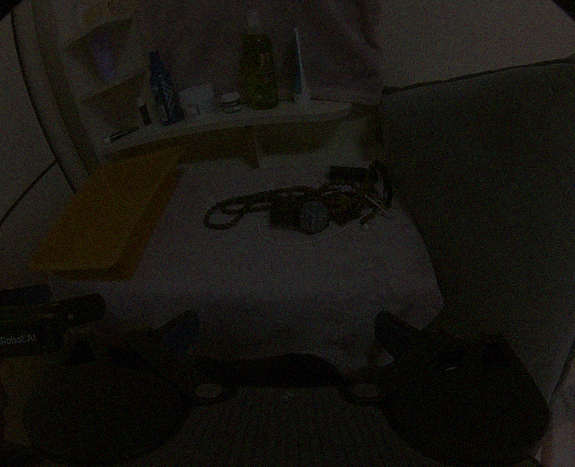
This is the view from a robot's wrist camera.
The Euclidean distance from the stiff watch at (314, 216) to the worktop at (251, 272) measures 10.4 cm.
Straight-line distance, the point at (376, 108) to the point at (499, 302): 39.9 cm.
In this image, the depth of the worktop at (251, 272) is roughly 30.8 cm.
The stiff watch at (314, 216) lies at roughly 33.1 cm from the camera.
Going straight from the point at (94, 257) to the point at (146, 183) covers 17.5 cm.
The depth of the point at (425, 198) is 30.3 cm.
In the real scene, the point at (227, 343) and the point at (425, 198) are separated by 31.7 cm, point to point.
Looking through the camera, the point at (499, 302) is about 20.6 cm away.
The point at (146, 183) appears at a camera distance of 45.7 cm.
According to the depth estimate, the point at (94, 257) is 35.9 cm from the camera.
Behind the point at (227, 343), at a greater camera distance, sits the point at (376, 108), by 10.4 cm.
